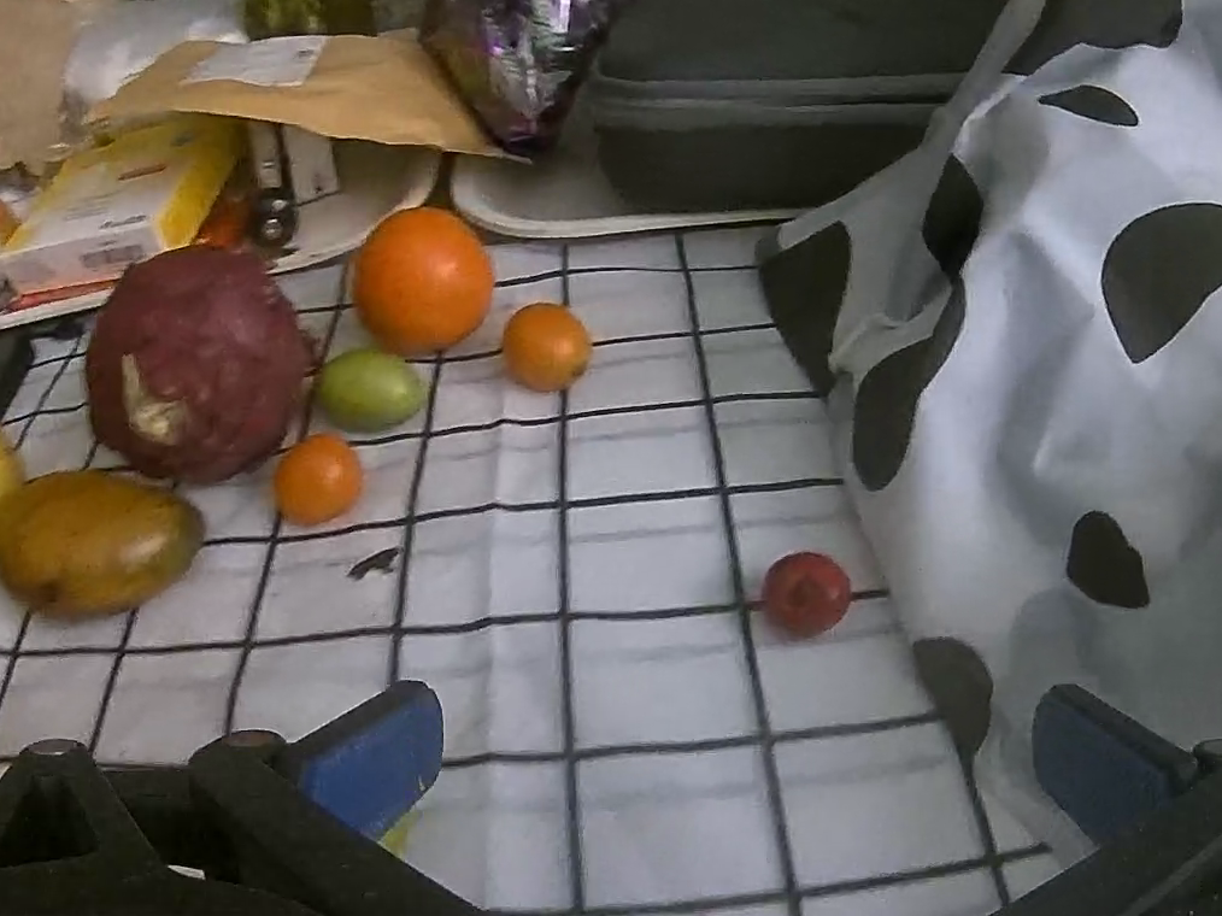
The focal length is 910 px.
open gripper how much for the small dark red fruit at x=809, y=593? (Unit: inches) 0.9in
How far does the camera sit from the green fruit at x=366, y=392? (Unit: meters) 0.268m
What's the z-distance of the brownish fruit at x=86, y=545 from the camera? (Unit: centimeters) 20.9cm
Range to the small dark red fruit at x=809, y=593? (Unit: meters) 0.223m
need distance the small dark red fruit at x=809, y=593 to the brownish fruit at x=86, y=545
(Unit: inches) 8.1in
